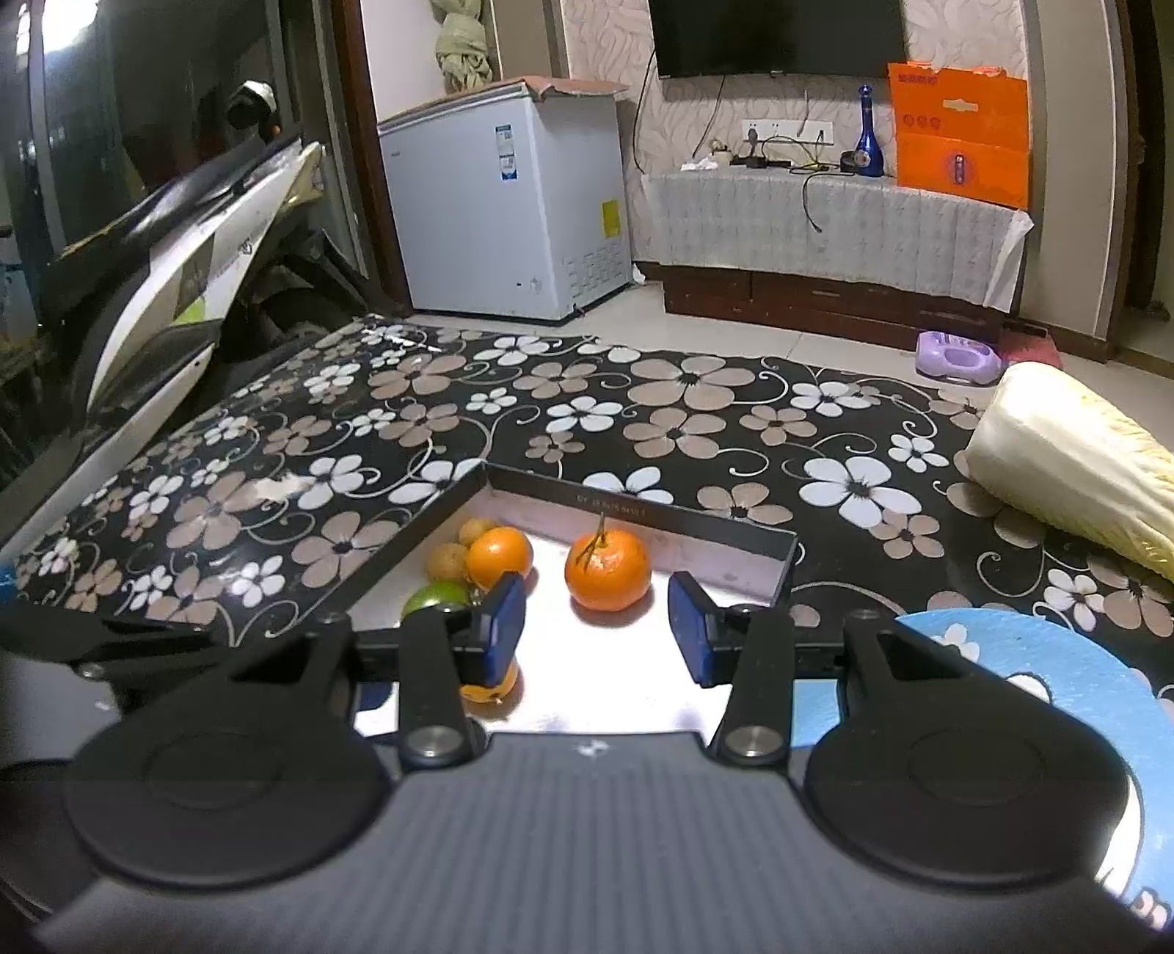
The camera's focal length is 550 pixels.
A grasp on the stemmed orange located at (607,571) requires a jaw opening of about 4.1 centimeters.
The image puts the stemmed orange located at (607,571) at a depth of 23.2 centimeters.
